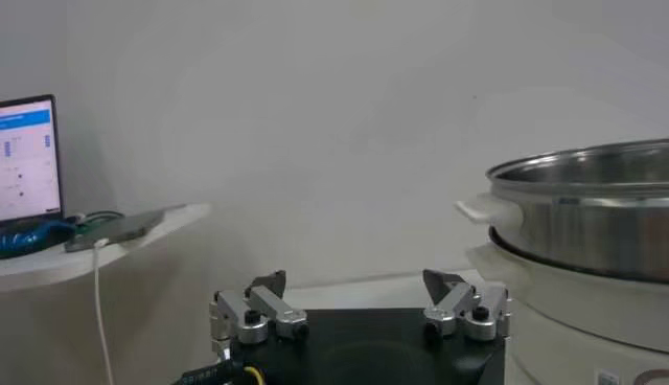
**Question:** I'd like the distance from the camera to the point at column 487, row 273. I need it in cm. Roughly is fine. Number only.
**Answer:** 35

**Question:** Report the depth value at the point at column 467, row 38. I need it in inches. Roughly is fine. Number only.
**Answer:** 24

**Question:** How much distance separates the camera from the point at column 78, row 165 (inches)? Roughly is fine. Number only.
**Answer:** 30

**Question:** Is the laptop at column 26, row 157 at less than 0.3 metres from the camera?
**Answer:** nope

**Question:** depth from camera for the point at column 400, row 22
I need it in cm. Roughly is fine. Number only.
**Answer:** 62

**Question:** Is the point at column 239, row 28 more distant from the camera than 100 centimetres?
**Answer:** nope

